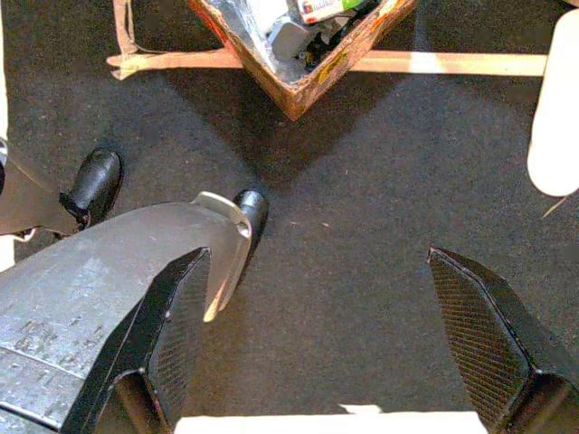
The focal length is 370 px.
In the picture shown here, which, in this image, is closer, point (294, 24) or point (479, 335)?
point (479, 335)

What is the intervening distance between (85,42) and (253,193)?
37.9cm

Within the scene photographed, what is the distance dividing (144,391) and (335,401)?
685 millimetres

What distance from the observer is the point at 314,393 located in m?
0.669

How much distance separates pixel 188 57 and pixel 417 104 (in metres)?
0.397

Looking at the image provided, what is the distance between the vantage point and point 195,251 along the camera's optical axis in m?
0.105

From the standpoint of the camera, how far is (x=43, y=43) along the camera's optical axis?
0.604 m

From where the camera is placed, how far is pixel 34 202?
1.478 ft

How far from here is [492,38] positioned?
24.32 inches

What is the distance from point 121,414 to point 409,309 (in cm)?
65.0

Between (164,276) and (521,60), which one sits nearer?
(164,276)

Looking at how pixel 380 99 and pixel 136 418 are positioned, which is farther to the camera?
pixel 380 99

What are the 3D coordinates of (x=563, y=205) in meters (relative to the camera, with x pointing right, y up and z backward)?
(0.490, 0.012, -0.640)

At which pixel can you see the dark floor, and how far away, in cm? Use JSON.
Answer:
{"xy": [380, 181], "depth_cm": 62.7}

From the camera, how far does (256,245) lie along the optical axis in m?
0.631

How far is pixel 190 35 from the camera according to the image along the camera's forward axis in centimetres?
60.8

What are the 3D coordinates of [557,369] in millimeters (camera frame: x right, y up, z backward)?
(50, -29, -66)

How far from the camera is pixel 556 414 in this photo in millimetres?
68
